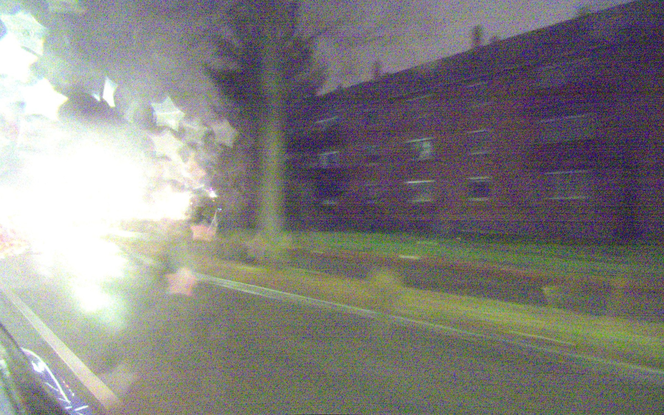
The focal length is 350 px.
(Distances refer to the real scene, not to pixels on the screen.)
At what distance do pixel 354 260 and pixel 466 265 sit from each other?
10.1 ft

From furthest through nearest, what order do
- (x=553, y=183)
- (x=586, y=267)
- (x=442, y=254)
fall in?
(x=553, y=183) → (x=442, y=254) → (x=586, y=267)

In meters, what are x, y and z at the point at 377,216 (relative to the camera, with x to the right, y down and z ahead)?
(3.70, 0.72, 25.26)

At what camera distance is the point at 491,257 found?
852cm

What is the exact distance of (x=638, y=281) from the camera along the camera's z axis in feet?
20.5

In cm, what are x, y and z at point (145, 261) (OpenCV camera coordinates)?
(-603, 178, 1143)

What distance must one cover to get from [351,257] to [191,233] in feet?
43.7

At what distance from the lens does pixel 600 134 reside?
1681cm

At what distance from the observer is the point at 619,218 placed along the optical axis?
16.3 metres

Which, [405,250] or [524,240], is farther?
[524,240]

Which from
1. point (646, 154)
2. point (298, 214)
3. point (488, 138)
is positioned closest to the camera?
point (646, 154)

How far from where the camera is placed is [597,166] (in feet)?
55.4

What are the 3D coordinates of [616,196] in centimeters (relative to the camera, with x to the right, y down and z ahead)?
(1379, -45, 1645)

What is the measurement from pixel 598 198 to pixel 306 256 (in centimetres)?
1523

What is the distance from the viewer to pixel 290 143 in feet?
71.2

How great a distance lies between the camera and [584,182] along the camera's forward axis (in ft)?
57.0

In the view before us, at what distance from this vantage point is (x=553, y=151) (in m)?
17.2

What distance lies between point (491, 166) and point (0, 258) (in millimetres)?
22874

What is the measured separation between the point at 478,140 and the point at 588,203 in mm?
6455

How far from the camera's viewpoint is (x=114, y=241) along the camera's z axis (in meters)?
18.8

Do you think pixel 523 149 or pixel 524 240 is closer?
pixel 524 240

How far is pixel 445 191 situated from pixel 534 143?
17.9 ft

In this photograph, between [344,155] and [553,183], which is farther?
[344,155]
